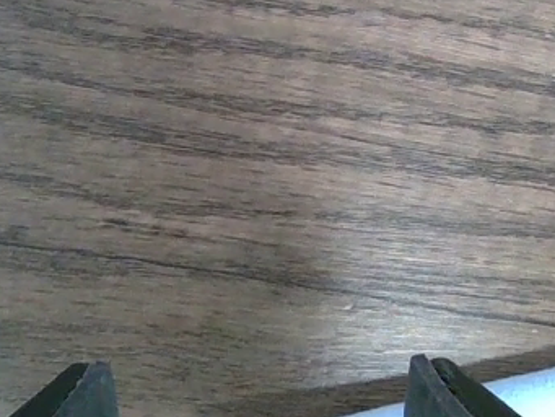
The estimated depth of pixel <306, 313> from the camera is 12.4 cm.
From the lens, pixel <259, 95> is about 11.8 cm away.
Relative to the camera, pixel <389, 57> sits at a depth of 12.1 cm.
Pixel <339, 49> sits 11.9 cm from the camera.
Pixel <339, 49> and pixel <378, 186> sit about 2.7 cm from each other.
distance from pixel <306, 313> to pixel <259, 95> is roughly 4.2 cm
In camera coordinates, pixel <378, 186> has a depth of 12.3 cm.
